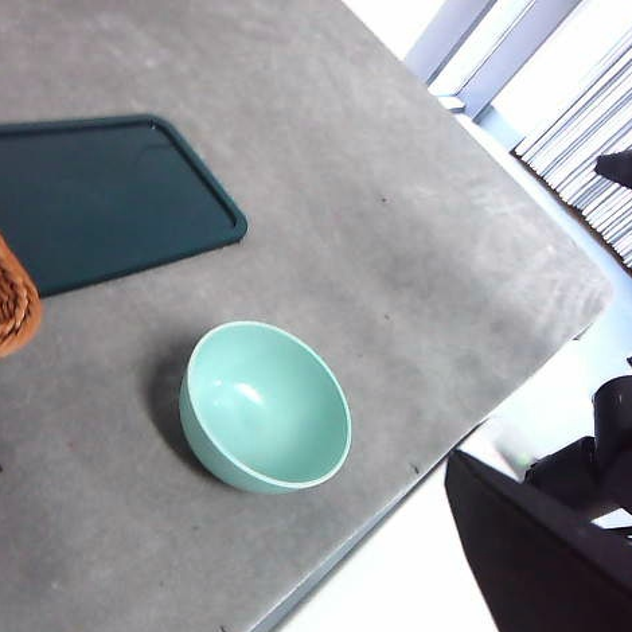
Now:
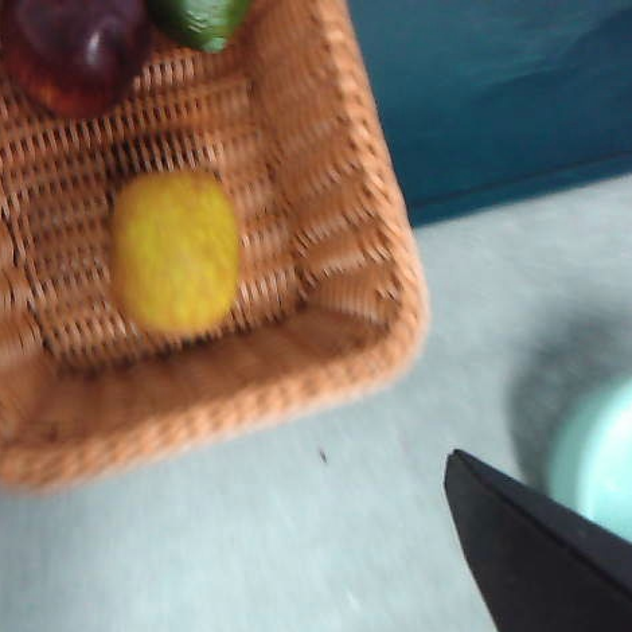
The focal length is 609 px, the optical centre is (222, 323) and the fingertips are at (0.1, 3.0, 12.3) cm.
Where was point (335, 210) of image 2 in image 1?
out of view
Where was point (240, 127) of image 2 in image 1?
out of view
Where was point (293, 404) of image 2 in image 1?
out of view
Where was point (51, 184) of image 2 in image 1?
out of view
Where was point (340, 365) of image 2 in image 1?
out of view
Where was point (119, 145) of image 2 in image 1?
out of view
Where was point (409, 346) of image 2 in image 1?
[32, 321]
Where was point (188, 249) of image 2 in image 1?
out of view
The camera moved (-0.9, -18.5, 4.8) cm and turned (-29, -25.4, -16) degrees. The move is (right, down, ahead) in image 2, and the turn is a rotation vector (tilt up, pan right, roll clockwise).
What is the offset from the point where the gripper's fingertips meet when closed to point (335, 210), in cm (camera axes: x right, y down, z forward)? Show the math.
Match in image 1: out of view, so can't triangulate
Depth by eye ≈ 27.2 cm
Right of the camera = (x - centre x) · depth / focal length = (335 - 222) · 27.2 / 609 = 5.0 cm
Down from the camera = (y - centre y) · depth / focal length = (210 - 323) · 27.2 / 609 = -5.0 cm
Offset = (right, down, depth) - fingertips = (5.0, -5.0, 27.2) - (0.1, 3.0, 12.3) = (4.9, -8.0, 14.9) cm
Would closing now pinch that exact spot? no
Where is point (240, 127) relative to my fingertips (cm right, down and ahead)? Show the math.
Match in image 1: out of view, so can't triangulate
Depth by eye ≈ 30.3 cm
Right of the camera = (x - centre x) · depth / focal length = (240 - 222) · 30.3 / 609 = 0.9 cm
Down from the camera = (y - centre y) · depth / focal length = (127 - 323) · 30.3 / 609 = -9.8 cm
Offset = (right, down, depth) - fingertips = (0.9, -9.8, 30.3) - (0.1, 3.0, 12.3) = (0.8, -12.8, 18.0) cm
Would closing now pinch that exact spot? no
